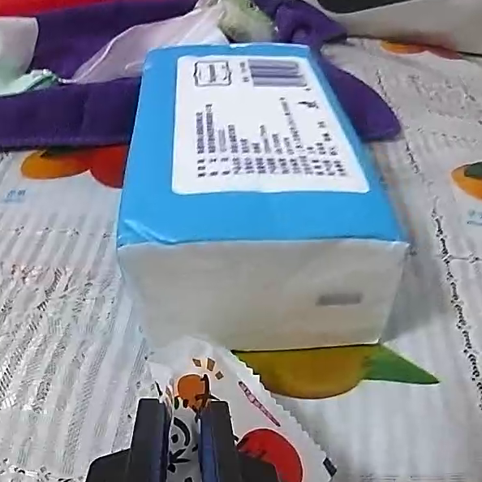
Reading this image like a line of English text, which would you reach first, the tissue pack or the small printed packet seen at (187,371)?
The small printed packet.

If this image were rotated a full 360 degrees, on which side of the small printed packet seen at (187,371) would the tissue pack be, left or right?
Right.

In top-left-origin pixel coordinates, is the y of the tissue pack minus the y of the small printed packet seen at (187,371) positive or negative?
Negative.

